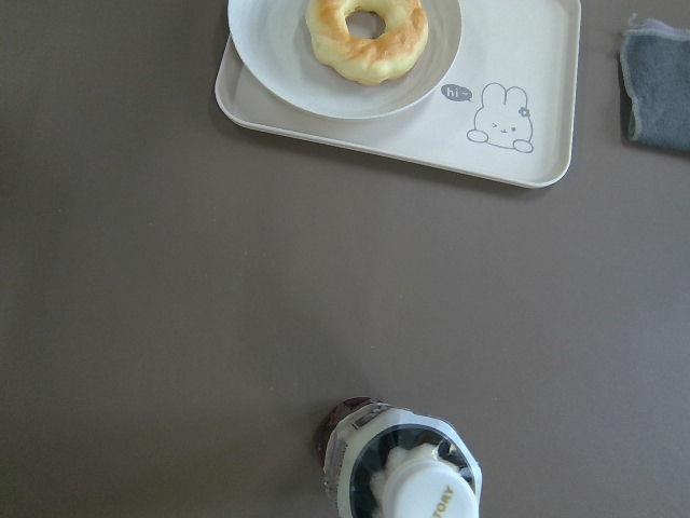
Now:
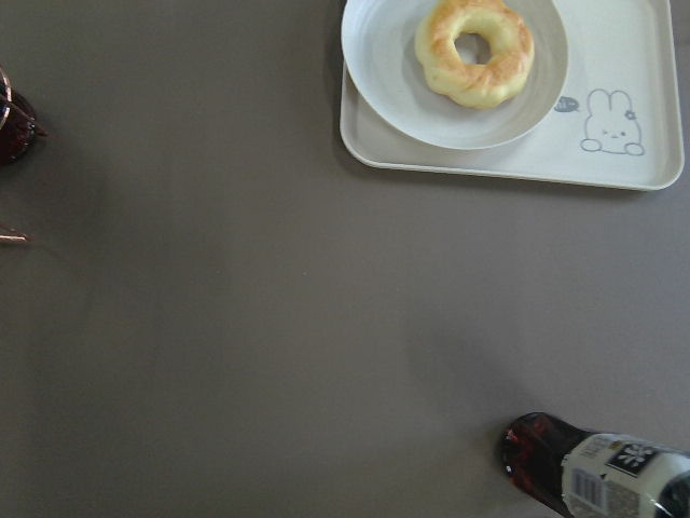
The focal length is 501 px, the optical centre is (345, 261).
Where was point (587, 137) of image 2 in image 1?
[474, 128]
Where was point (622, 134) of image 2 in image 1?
[512, 129]
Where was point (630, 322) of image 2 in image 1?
[489, 320]
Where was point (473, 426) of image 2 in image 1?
[298, 404]
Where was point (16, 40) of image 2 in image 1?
out of view
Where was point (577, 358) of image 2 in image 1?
[424, 349]
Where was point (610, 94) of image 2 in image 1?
[507, 89]
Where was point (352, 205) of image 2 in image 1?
[215, 161]
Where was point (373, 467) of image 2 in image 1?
[180, 431]
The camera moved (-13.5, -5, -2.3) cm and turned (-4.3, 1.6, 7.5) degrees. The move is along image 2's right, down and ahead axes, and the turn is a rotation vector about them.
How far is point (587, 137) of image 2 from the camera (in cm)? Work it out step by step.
In image 1: (474, 128)
Lens distortion: small
Without the rotation = (474, 128) rotated by (4.3, -1.6, -7.5) degrees = (441, 73)
Parallax in x = 441 - 587 = -146 px
Pixels from centre = 441 - 345 = 96 px
Depth = (focal length * move right - pixels from centre * move ahead) / parallax = (501 * (-13.5) - 96 * (-2.3)) / (-146) = (-6763.5 - (-220.8)) / (-146) = -6542.7 / (-146) = 44.8 cm
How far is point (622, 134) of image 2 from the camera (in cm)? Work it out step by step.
In image 1: (512, 129)
Lens distortion: small
Without the rotation = (512, 129) rotated by (4.3, -1.6, -7.5) degrees = (479, 69)
Parallax in x = 479 - 622 = -143 px
Pixels from centre = 479 - 345 = 134 px
Depth = (focal length * move right - pixels from centre * move ahead) / parallax = (501 * (-13.5) - 134 * (-2.3)) / (-143) = (-6763.5 - (-308.2)) / (-143) = -6455.3 / (-143) = 45.1 cm
